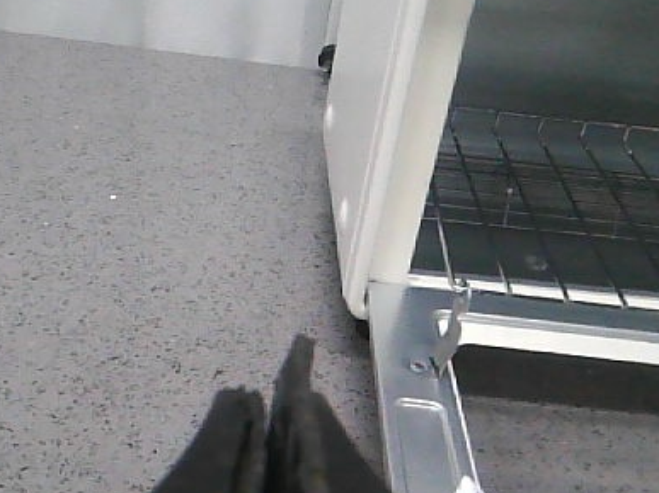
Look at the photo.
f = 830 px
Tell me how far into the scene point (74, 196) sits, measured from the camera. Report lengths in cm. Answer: 49.2 cm
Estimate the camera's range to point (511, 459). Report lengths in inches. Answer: 14.0 in
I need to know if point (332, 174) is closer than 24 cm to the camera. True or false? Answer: false
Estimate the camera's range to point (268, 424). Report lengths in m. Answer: 0.123 m
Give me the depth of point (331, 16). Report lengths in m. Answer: 0.734 m
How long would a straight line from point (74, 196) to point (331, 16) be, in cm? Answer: 33.4 cm
